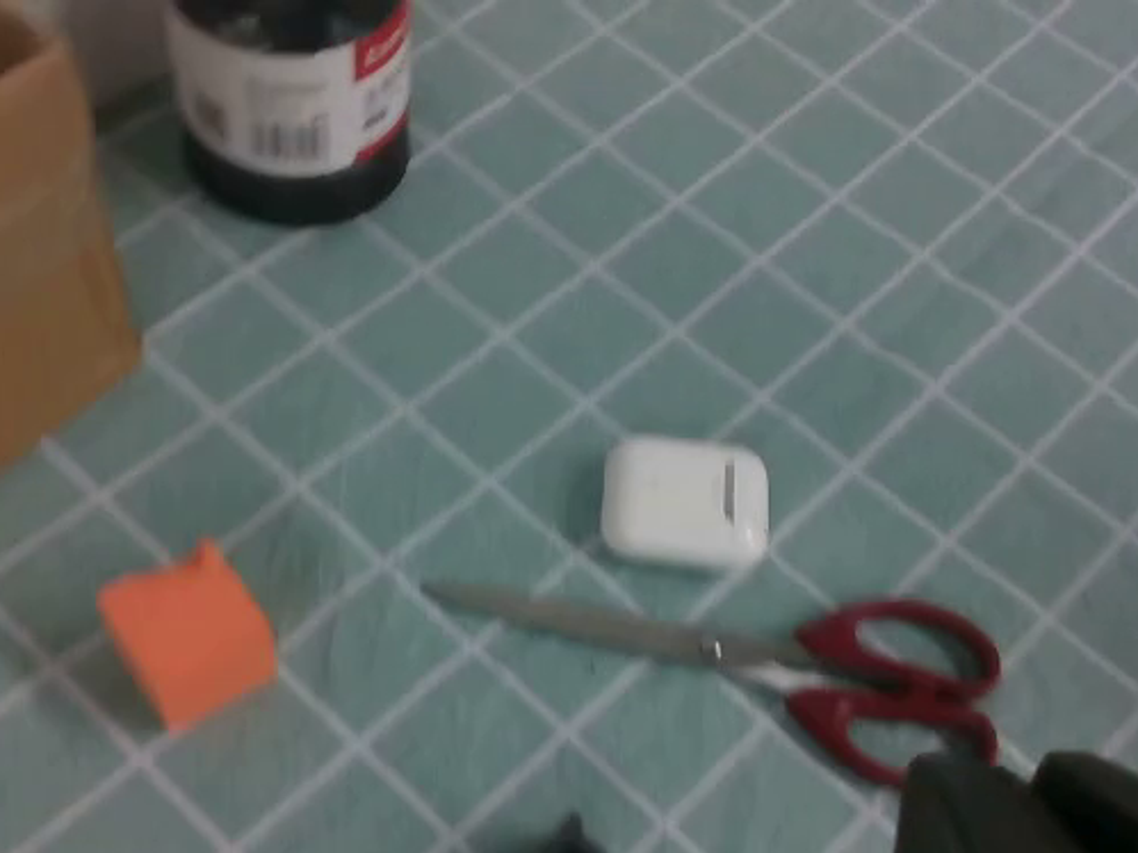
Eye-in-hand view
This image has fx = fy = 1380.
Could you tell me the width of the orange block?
0.038 m

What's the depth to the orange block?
0.393 m

